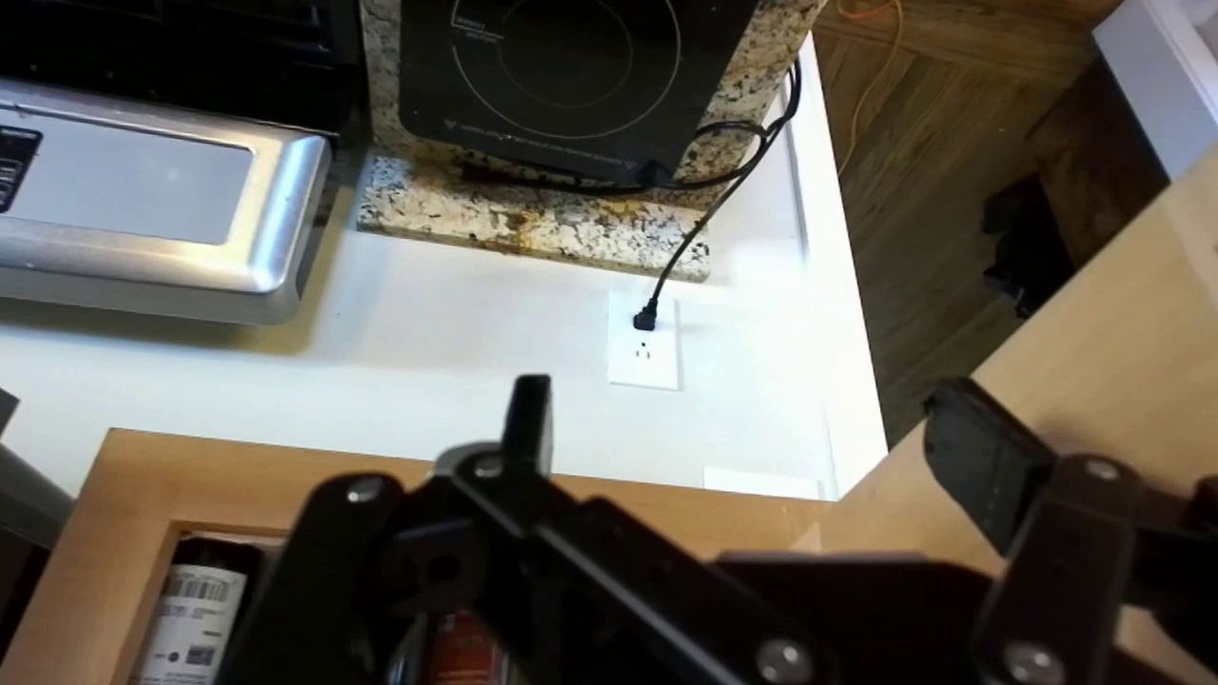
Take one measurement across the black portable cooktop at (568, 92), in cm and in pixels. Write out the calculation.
Real size ≈ 30.1 cm
Edges: (401, 92), (714, 92)
Apparent size = 714 − 401 = 313 px
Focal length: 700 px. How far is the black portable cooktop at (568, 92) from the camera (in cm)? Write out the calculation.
Distance = focal length × real size ÷ apparent size = 700 × 30.1 ÷ 313 = 67.3 cm
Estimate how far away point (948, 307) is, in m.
2.662
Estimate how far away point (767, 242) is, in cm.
91.3
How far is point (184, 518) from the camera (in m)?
0.315
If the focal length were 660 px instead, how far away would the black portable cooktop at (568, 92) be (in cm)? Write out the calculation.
Distance = focal length × real size ÷ apparent size = 660 × 30.1 ÷ 313 = 63.5 cm
